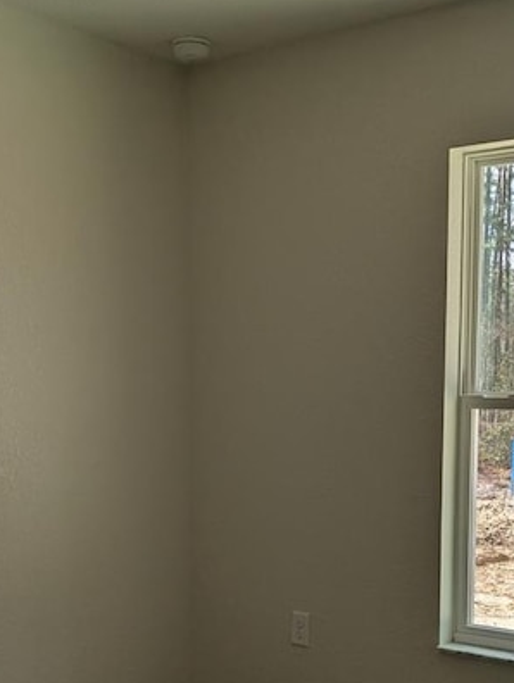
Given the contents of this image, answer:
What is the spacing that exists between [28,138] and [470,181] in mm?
1441

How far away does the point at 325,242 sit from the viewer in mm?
3571

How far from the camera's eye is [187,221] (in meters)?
3.96

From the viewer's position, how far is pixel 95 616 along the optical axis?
3.51 metres

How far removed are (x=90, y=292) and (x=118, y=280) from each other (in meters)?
0.15

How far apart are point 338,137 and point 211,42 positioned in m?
0.57

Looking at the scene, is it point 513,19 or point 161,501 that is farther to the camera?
point 161,501

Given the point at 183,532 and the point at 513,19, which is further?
the point at 183,532

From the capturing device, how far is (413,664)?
328cm

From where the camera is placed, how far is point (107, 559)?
141 inches

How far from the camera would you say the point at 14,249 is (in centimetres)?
332

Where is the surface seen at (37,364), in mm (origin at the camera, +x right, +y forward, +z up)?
(-730, 3368, -82)

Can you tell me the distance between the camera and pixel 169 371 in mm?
3863

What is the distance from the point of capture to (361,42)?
3.51m

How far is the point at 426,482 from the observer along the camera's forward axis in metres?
3.30

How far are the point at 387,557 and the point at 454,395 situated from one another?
0.60 m

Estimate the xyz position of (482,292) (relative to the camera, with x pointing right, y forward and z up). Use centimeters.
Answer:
(74, 332, 16)

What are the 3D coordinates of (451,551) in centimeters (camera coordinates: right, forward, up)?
(65, 330, -70)

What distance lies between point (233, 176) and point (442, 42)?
0.90 meters

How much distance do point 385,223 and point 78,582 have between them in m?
1.63
